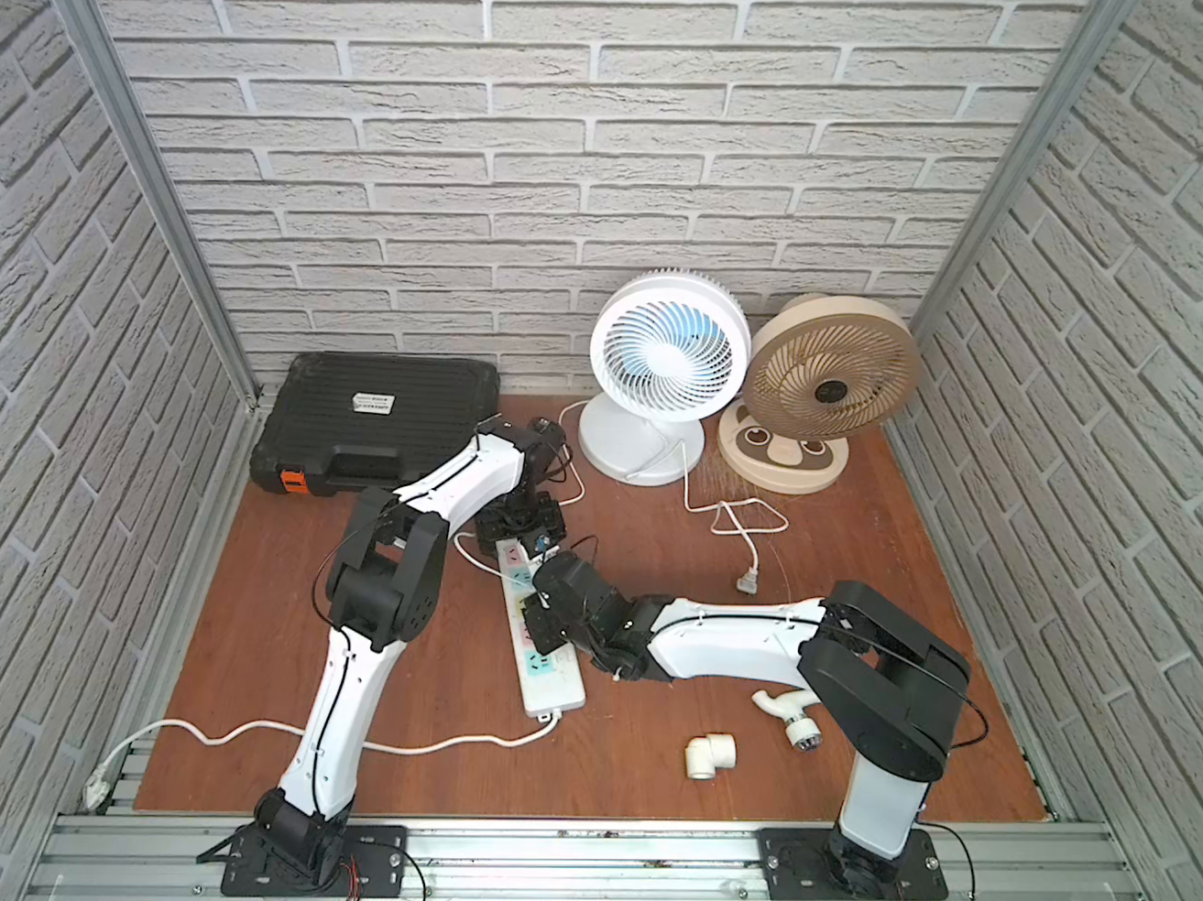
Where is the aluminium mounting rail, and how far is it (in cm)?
(467, 866), 77.2 cm
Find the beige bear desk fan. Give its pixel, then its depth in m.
(825, 371), 0.918 m
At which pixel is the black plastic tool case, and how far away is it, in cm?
(337, 424), 109.9 cm
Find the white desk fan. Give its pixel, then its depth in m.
(671, 348), 0.904 m
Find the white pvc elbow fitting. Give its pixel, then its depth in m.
(705, 754), 0.809 m
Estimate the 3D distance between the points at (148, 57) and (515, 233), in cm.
51.5
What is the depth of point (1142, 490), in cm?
73.3
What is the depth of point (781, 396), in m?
0.959
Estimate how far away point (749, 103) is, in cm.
87.1
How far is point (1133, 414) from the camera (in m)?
0.741
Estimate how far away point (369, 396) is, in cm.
111.0
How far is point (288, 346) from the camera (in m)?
1.183
